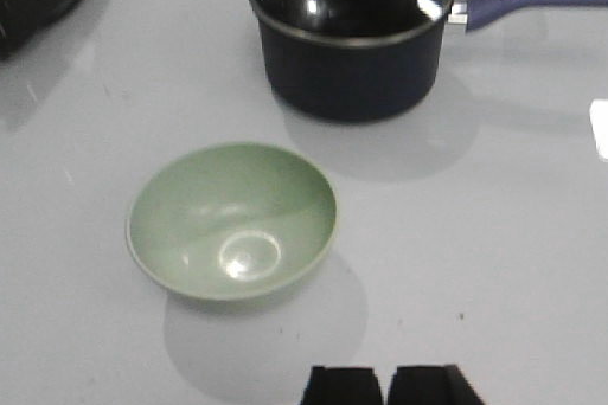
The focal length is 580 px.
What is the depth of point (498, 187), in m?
0.483
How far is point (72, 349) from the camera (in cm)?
37.9
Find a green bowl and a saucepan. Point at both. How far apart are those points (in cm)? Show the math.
Green bowl: pixel (234, 222), depth ≈ 45.0 cm
Saucepan: pixel (350, 47), depth ≈ 44.9 cm
Difference across the image ≈ 16.1 cm
Depth difference = 45.0 − 44.9 = 0.1 cm
Straight-line distance = √(difference across the image² + depth difference²) = √(16.1² + 0.1²) = 16.1 cm
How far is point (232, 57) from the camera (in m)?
0.561
